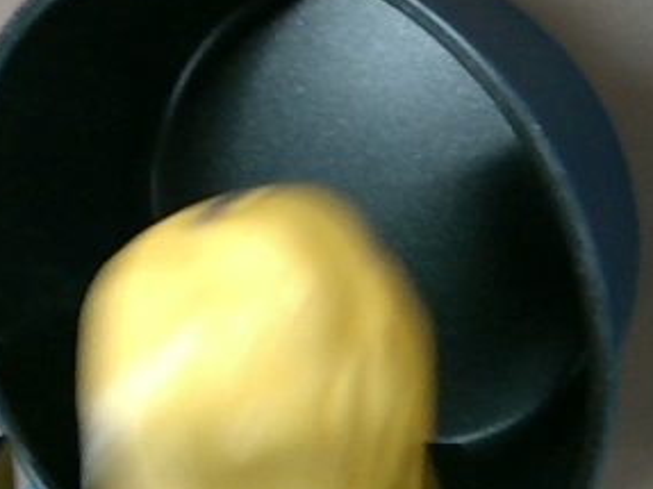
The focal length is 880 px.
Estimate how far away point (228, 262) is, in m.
0.149
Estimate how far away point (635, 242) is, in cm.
21.9
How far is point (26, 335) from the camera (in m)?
0.240
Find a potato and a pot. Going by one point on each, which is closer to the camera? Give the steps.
Potato: at (251, 451), depth ≈ 14.6 cm
Pot: at (458, 130), depth ≈ 24.1 cm
Comparison: 14.6 < 24.1
Answer: potato
